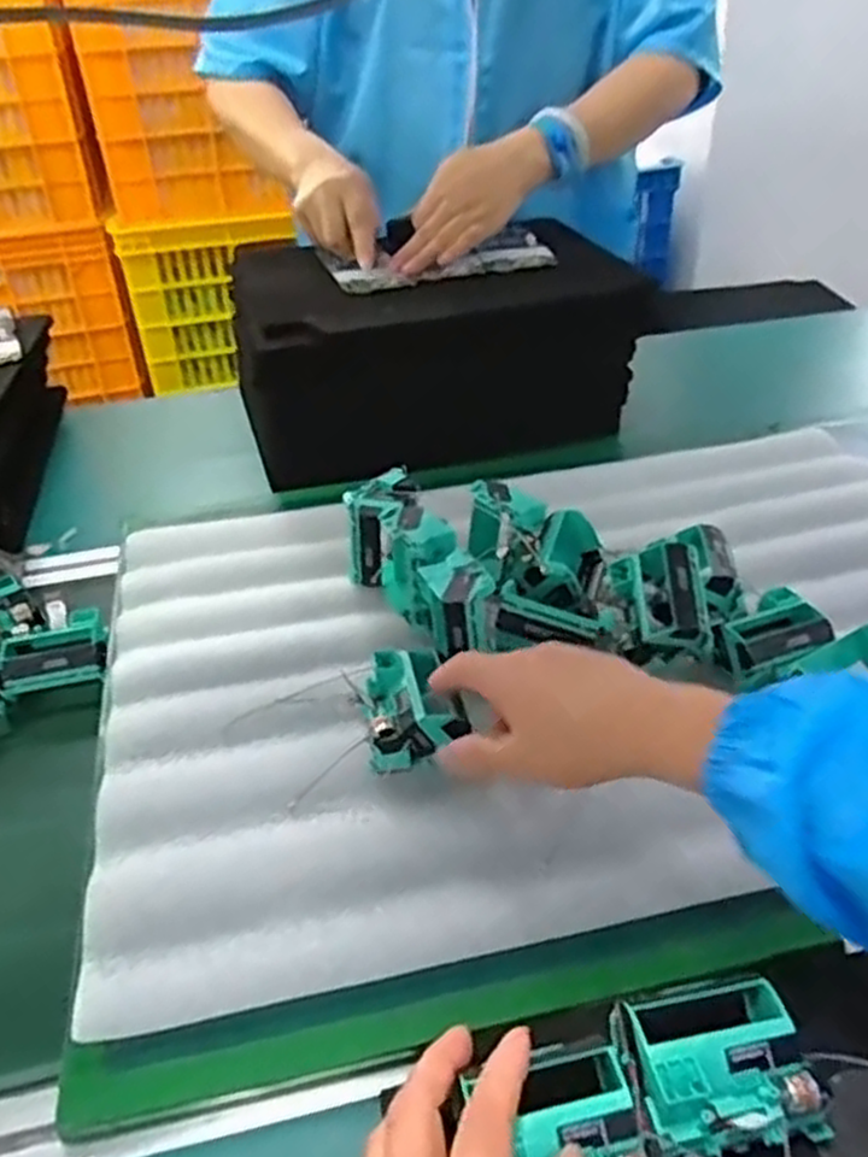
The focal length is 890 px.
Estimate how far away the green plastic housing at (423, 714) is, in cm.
52.4
